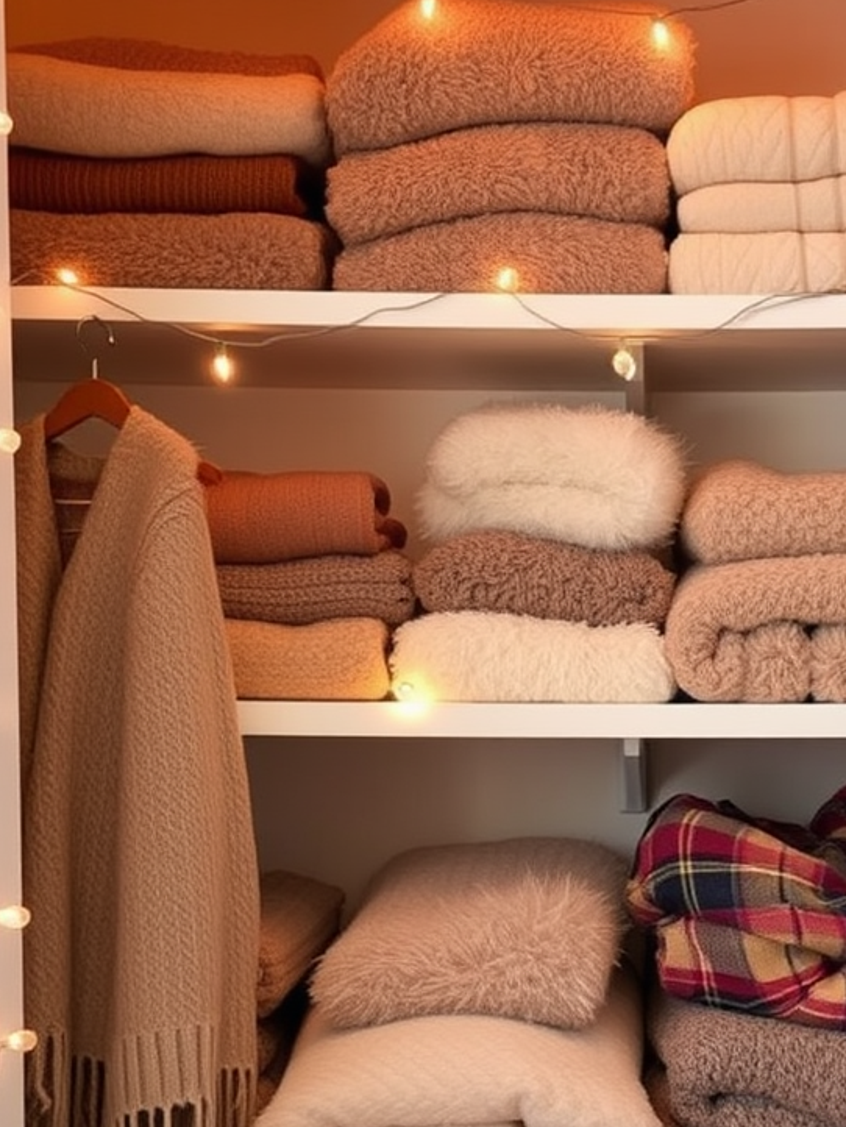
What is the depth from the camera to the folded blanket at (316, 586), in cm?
152.6
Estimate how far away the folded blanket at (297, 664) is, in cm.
150.5
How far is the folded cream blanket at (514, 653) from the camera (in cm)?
149.2
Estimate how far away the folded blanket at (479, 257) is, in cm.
148.0
